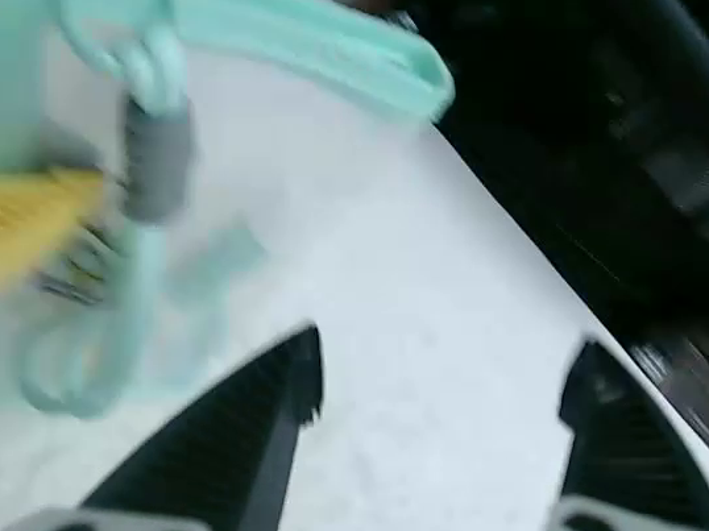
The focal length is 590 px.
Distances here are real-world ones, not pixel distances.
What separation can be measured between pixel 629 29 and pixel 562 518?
0.479m

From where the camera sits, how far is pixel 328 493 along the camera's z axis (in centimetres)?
35.4

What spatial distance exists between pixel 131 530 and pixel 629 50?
51.4 centimetres

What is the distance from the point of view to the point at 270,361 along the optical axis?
0.123 meters

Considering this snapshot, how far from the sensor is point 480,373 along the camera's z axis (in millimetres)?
454

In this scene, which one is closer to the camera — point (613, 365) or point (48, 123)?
point (613, 365)

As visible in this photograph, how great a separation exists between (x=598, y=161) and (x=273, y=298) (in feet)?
1.193

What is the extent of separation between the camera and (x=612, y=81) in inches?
20.05

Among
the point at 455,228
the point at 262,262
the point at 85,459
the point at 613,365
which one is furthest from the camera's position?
the point at 455,228

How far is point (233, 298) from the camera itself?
1.242ft

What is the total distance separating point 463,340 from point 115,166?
277 millimetres

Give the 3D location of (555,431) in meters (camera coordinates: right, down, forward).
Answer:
(0.157, 0.129, 0.464)

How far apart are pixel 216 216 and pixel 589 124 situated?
36.7 centimetres

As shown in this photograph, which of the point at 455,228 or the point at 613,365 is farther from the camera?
the point at 455,228

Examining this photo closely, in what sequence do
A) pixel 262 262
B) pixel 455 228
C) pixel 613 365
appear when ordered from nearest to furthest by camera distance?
pixel 613 365, pixel 262 262, pixel 455 228

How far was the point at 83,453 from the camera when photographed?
0.300m

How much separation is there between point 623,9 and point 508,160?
0.221 m

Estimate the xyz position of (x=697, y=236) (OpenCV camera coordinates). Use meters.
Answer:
(0.310, -0.026, 0.531)

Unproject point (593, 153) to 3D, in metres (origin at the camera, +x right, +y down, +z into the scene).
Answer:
(0.233, -0.109, 0.573)

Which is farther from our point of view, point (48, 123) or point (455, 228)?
point (455, 228)

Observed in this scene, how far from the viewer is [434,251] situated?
1.603ft

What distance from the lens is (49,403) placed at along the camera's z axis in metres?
0.302

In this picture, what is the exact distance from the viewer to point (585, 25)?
0.499m
